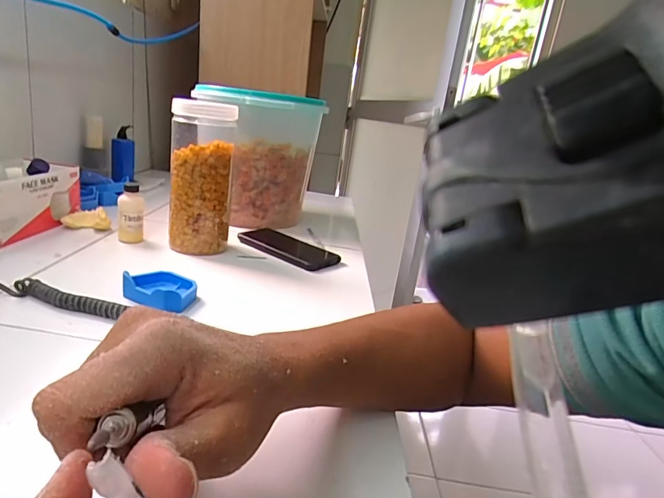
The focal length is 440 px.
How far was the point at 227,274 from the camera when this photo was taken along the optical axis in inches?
24.02

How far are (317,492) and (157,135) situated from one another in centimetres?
115.9

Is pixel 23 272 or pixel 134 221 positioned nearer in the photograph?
pixel 23 272

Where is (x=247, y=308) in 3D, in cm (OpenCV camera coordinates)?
(-12.0, 8.3, 60.9)

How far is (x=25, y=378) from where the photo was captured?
0.32 m

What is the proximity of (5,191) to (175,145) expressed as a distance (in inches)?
8.86

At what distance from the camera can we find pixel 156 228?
751mm

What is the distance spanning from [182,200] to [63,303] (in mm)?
227

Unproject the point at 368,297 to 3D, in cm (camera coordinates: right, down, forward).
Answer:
(4.7, 6.7, 60.7)

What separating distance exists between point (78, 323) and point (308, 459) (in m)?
0.26

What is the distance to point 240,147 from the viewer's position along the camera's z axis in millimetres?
740

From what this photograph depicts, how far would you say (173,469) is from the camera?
0.14 meters

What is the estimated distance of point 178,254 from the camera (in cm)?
61.7

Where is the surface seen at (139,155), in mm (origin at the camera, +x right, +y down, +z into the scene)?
(-552, -268, 1212)

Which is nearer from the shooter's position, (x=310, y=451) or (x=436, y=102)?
(x=310, y=451)

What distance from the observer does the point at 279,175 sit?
78.3 cm

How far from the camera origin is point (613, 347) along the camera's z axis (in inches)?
11.85

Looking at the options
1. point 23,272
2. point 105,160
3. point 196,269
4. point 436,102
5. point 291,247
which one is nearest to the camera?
point 23,272

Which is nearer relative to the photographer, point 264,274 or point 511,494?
point 264,274

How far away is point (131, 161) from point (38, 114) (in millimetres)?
272

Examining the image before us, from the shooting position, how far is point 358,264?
0.69 meters

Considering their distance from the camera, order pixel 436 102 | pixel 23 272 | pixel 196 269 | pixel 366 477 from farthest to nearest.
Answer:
1. pixel 436 102
2. pixel 196 269
3. pixel 23 272
4. pixel 366 477
